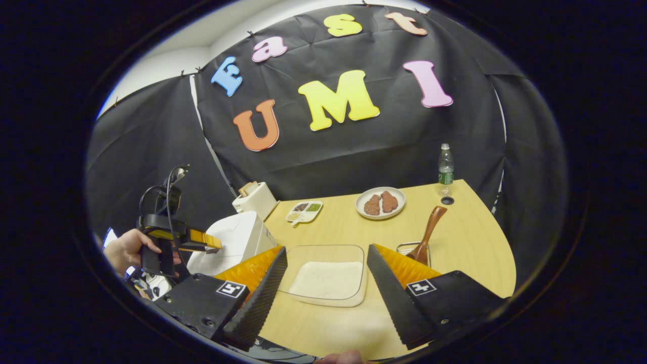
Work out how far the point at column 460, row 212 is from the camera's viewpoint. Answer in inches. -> 15 in
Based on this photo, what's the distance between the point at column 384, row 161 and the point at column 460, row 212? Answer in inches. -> 18 in
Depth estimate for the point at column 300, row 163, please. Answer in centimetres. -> 87 cm
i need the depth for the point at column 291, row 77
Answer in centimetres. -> 69 cm
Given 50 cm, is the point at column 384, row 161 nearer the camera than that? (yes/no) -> no
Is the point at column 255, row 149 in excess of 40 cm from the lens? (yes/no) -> yes
